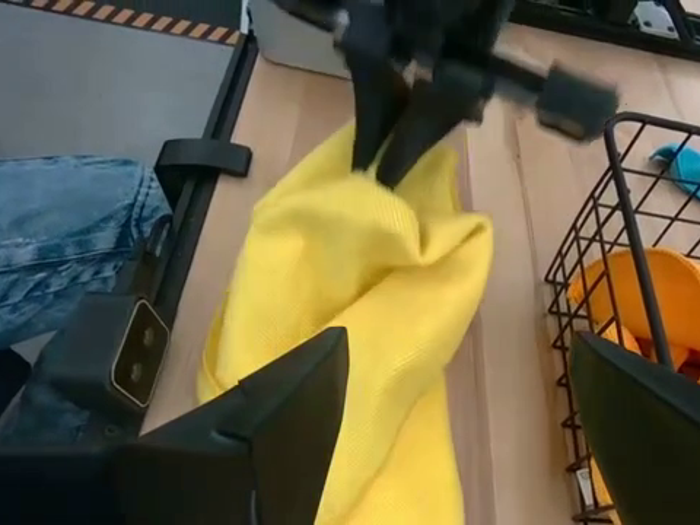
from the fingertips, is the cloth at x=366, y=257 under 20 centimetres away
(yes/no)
Yes
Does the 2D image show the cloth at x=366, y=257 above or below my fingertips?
Above
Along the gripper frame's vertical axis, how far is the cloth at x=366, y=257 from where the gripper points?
Down 2.2 centimetres
